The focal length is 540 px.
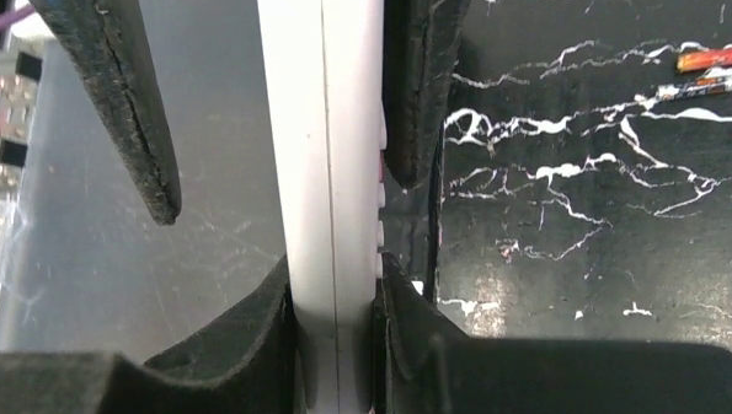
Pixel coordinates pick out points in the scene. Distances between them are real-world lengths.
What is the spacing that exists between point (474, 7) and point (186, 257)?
1.098ft

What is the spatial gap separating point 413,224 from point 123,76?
0.335 m

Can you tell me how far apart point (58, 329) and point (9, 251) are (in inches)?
5.27

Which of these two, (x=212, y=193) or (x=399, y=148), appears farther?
(x=212, y=193)

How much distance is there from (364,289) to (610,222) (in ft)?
0.970

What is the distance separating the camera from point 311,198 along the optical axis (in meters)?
0.087

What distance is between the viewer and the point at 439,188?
0.404m

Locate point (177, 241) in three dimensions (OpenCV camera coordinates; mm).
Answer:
(-178, 33, 507)

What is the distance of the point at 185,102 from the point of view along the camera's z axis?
0.531 m

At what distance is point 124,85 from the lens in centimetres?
8.4

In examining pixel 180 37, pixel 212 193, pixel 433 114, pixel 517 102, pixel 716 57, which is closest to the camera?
pixel 433 114

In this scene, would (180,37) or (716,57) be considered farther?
(180,37)

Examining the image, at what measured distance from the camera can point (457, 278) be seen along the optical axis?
387 mm

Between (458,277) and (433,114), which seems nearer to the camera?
(433,114)

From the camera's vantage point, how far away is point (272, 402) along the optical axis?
9.6 cm

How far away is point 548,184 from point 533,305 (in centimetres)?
8.4

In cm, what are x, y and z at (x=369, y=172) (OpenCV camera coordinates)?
(0.1, -0.6, 8.7)

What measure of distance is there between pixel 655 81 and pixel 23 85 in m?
0.680

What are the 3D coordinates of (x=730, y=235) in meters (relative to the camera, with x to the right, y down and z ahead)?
(0.222, 0.017, 0.321)

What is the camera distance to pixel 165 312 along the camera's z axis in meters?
0.500

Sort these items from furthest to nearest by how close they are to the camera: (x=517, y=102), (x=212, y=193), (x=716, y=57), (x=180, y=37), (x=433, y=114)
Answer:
(x=180, y=37) → (x=212, y=193) → (x=517, y=102) → (x=716, y=57) → (x=433, y=114)

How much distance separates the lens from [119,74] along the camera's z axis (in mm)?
83

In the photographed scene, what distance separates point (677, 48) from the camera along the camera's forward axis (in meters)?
0.348
